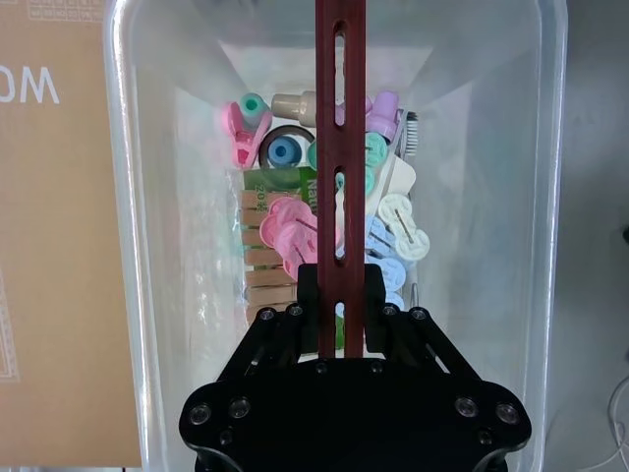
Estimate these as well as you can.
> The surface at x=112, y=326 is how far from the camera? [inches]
19 inches.
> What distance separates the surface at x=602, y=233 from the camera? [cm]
101 centimetres.
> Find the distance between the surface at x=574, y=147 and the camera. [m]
0.96 metres.
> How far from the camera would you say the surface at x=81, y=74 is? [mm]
414 millimetres.
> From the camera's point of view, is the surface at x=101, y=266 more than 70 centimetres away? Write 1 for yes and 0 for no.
0
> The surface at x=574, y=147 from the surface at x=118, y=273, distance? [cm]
106 centimetres.
